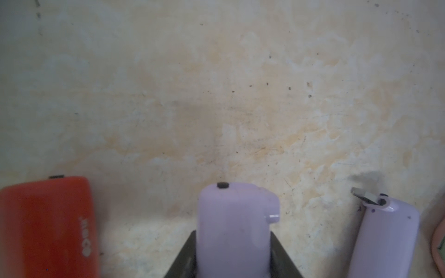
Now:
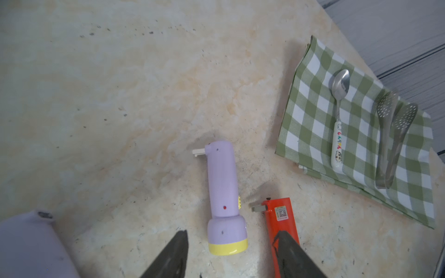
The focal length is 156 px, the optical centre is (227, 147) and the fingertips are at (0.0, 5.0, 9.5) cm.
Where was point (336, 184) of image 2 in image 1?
out of view
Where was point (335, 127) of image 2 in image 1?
out of view
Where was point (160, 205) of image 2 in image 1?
[296, 229]
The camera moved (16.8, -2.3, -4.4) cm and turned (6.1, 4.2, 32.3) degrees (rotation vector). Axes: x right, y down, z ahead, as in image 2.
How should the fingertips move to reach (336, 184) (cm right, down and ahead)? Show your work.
In image 1: out of view, so can't triangulate
Depth ≈ 23.4 cm
Right of the camera ≈ 16.3 cm
Down from the camera ≈ 5.3 cm
Offset = (right, down, depth) - fingertips = (16.3, 5.3, 23.4) - (0.0, 5.0, 9.5) = (16.3, 0.3, 13.9) cm
Would the fingertips close on that exact spot? no
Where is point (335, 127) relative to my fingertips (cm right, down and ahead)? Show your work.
In image 1: out of view, so can't triangulate
Depth ≈ 26.0 cm
Right of the camera ≈ 18.0 cm
Down from the camera ≈ -3.1 cm
Offset = (right, down, depth) - fingertips = (18.0, -3.1, 26.0) - (0.0, 5.0, 9.5) = (18.0, -8.1, 16.5) cm
Would the fingertips close on that exact spot? no
